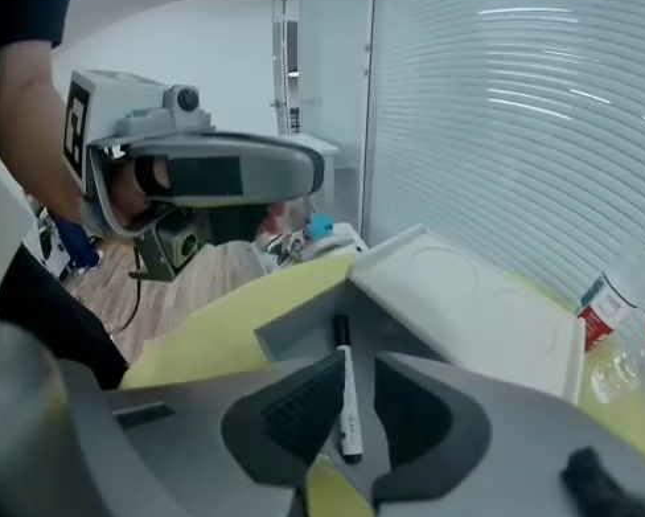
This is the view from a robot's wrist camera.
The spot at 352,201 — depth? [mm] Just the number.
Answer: 1087
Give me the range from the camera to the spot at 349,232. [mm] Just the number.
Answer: 877
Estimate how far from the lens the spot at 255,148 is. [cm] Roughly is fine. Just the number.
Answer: 10
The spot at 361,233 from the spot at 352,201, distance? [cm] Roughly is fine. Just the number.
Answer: 19
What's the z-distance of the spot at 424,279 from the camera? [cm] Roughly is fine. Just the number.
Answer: 20
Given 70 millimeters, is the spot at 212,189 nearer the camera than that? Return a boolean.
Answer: false
